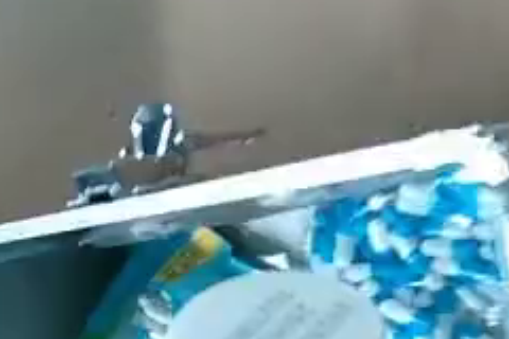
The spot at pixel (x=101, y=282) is 37 millimetres above the tabletop.
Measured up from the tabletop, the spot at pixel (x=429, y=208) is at 23 millimetres.
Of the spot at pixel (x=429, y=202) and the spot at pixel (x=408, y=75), the spot at pixel (x=429, y=202) is higher.
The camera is 273 millimetres above the tabletop.
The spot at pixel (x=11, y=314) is 83 millimetres above the tabletop.
